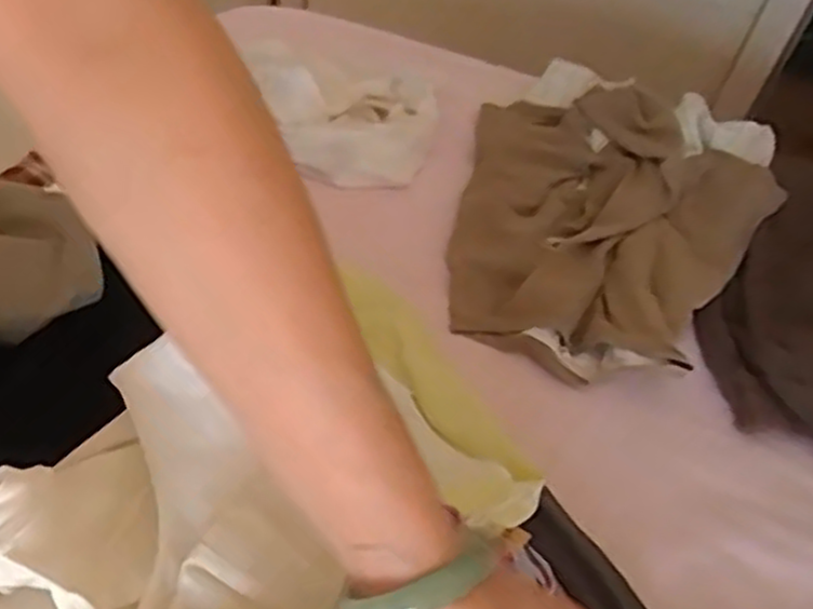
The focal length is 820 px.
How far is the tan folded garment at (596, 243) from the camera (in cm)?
72.5
